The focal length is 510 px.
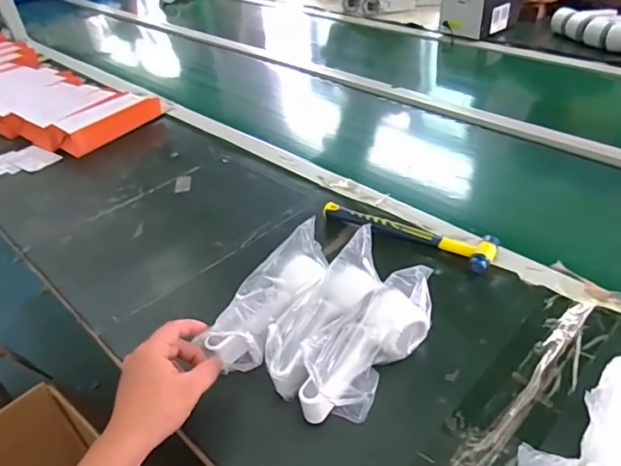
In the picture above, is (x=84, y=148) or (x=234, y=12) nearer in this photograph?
(x=84, y=148)

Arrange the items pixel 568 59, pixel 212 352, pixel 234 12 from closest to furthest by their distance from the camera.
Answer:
pixel 212 352 < pixel 568 59 < pixel 234 12

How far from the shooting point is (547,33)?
137.7cm

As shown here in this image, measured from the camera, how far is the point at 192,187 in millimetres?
860

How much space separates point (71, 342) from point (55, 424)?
1.494 ft

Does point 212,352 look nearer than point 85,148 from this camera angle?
Yes

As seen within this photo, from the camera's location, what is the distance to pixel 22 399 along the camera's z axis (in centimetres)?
93.0

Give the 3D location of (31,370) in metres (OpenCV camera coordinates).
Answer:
(-0.615, 0.304, 1.124)

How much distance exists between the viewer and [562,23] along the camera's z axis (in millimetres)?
1261

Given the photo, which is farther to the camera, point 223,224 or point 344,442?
point 223,224

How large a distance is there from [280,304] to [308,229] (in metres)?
0.101

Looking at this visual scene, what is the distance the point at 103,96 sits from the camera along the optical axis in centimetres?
106.3

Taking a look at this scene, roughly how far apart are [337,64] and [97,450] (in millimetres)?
1807

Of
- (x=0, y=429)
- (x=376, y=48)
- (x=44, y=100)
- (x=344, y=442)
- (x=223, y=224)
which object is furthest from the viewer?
(x=376, y=48)

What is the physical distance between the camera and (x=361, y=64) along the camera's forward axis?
6.259 ft

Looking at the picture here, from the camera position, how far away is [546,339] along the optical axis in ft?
1.807

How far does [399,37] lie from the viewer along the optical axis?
174.6 centimetres

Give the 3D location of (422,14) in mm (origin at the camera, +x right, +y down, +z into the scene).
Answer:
(327, -638, 1487)

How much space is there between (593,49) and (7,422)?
4.767 ft

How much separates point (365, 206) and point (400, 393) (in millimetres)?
321

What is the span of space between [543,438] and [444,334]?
5.74 inches

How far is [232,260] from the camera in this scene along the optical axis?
721 millimetres

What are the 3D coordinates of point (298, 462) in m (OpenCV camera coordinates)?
(-0.011, 0.224, 0.498)
